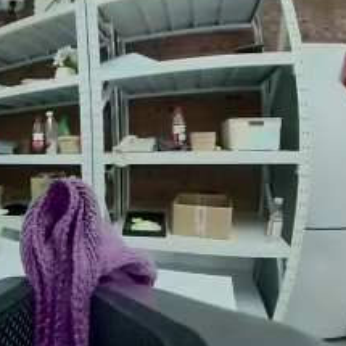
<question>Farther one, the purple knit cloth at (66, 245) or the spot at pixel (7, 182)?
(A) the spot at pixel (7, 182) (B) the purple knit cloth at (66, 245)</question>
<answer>A</answer>
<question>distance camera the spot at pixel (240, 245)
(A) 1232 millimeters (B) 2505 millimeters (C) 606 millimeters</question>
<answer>A</answer>
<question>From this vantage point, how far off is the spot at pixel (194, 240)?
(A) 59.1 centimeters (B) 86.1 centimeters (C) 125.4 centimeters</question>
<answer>C</answer>
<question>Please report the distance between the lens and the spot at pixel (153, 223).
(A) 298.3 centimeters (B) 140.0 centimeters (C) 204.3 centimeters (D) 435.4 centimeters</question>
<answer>B</answer>
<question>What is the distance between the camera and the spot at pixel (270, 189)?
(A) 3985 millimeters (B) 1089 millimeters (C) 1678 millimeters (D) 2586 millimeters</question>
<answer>C</answer>
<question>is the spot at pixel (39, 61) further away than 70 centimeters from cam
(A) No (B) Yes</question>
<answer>B</answer>
